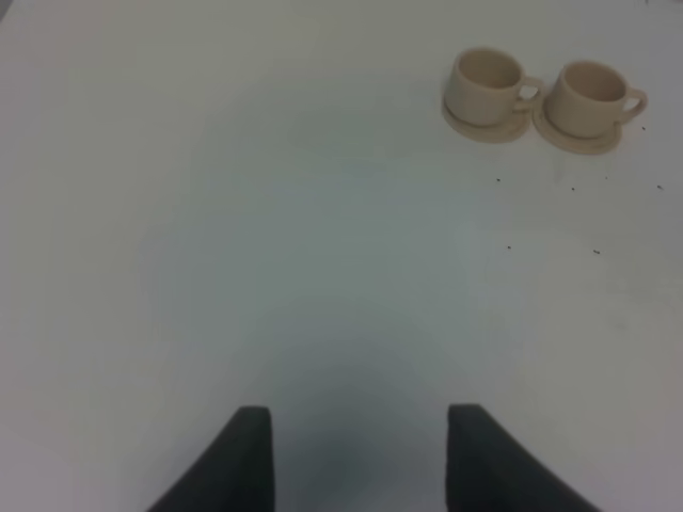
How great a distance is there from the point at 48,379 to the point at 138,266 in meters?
0.061

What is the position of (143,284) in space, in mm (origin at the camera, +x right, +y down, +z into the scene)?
(-87, 14, 288)

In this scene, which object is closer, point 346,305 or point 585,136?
point 346,305

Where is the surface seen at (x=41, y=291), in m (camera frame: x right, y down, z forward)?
(-0.129, 0.017, 0.283)

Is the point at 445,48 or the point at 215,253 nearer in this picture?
the point at 215,253

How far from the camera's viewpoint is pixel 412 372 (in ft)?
0.892

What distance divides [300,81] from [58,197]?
149mm

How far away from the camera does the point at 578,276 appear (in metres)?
0.308

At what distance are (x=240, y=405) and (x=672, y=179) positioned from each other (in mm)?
258

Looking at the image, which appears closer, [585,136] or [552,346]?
[552,346]

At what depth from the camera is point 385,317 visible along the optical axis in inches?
11.28

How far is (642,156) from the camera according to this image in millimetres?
361

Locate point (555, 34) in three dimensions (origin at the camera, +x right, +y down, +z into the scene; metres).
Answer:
(0.142, -0.143, 0.431)

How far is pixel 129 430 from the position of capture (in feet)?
0.820

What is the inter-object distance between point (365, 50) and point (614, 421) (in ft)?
0.841

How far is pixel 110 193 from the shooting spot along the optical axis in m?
0.318

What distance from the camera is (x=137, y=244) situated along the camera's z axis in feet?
0.988

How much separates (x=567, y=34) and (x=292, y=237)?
0.252 metres

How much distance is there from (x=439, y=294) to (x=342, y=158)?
95 millimetres

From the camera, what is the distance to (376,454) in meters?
0.250

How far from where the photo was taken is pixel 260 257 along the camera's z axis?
30.1cm
